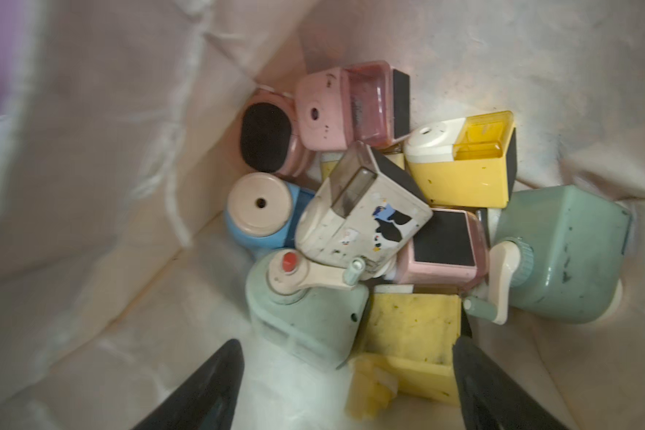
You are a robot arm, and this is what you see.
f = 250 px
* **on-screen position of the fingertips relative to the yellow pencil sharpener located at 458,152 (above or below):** below
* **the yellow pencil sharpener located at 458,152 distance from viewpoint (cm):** 19
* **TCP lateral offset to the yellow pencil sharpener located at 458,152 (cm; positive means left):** -9
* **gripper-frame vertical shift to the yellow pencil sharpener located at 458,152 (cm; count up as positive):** +4
